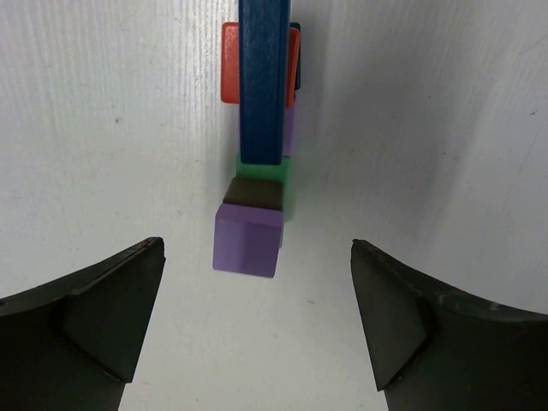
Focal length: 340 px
Prompt: quick check: the red-orange block or pixel (354,81) closer to cam?
Response: The red-orange block.

Prompt: Camera-to-brown block range (m)?
Response: 0.17 m.

Prompt: Find a purple cube. Give the pixel, then the depth in m.
Response: (247,246), 0.16 m

